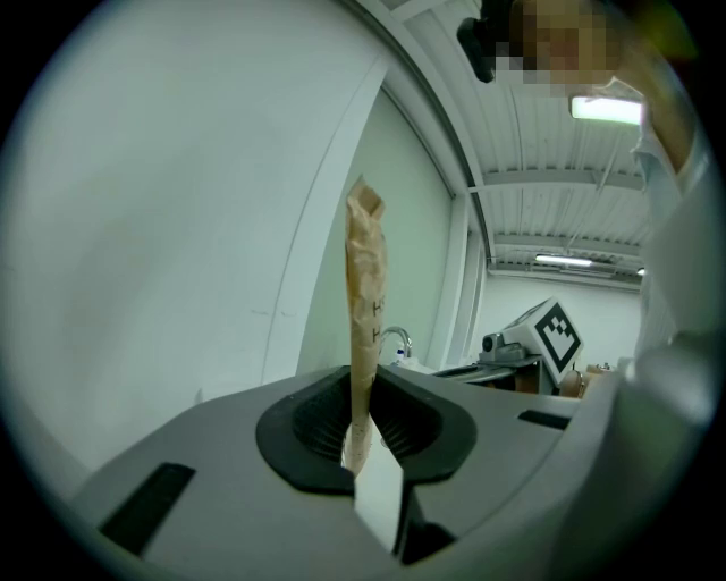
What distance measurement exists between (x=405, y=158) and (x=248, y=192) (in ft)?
3.652

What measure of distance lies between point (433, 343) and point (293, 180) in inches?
66.72

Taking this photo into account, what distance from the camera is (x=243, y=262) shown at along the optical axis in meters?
0.317

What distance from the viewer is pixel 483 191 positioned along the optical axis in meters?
1.625

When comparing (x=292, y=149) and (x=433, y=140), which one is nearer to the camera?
(x=292, y=149)

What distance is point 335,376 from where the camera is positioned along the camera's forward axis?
93mm

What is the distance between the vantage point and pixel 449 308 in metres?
1.560

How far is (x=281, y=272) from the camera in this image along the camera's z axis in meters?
0.383

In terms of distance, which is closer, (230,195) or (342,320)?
(230,195)

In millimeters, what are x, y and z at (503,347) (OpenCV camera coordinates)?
(161, 69, 155)

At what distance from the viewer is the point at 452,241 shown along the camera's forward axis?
1.668 m

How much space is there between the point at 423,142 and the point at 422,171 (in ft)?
1.017

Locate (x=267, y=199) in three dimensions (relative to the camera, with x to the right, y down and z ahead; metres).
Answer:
(-0.211, -0.197, 0.332)

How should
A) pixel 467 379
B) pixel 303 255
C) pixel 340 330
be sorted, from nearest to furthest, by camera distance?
pixel 467 379 < pixel 303 255 < pixel 340 330

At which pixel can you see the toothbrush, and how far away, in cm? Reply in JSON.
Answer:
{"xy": [366, 296], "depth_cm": 8.3}

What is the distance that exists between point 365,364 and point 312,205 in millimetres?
435

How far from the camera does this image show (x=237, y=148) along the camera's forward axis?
25.9 cm

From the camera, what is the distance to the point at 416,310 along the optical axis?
4.103 ft
